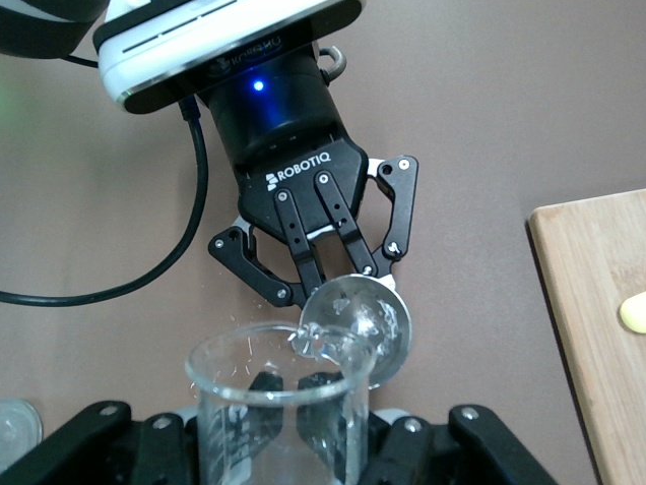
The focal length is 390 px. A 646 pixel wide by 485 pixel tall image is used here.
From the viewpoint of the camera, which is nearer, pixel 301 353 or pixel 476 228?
pixel 301 353

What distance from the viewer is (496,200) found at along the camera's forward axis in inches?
11.87

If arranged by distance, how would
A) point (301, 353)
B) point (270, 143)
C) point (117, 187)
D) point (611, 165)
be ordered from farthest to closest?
1. point (117, 187)
2. point (611, 165)
3. point (270, 143)
4. point (301, 353)

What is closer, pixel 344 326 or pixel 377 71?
pixel 344 326

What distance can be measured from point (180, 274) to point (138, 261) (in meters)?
0.045

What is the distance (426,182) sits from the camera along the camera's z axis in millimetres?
318

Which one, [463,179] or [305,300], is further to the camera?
[463,179]

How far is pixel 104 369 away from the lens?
1.093 feet

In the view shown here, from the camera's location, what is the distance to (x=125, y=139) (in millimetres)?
402

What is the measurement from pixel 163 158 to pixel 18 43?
0.575ft

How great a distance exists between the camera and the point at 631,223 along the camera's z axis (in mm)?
257

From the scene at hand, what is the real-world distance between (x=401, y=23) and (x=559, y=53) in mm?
139

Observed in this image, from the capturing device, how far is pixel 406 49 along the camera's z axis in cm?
35.9

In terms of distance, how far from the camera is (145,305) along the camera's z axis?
34.2cm

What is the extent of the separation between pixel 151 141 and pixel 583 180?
0.385 meters

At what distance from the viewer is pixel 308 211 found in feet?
0.701

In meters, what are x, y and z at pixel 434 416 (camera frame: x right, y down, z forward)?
(0.077, 0.120, 0.269)

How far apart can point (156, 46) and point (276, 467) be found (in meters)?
0.153

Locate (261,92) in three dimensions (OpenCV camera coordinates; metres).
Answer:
(-0.032, -0.078, 0.203)

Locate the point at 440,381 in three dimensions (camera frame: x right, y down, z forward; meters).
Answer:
(0.082, 0.098, 0.274)

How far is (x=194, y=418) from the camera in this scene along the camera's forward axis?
0.378 ft

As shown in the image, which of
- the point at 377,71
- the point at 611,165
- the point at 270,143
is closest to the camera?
the point at 270,143

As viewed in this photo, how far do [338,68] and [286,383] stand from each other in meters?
0.191
